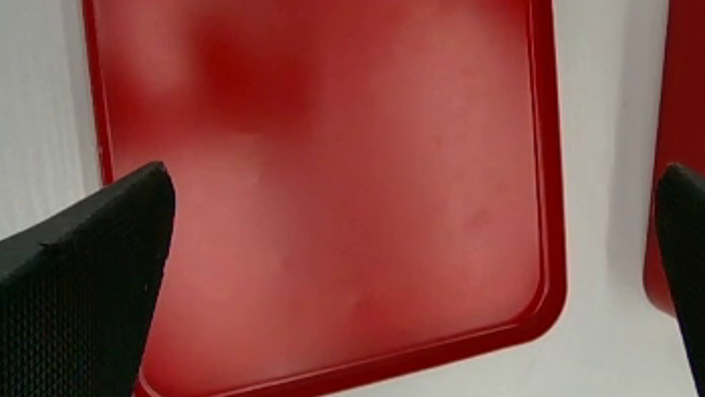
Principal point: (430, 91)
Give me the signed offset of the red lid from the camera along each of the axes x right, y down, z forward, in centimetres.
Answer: (-3.7, -0.2, 31.5)
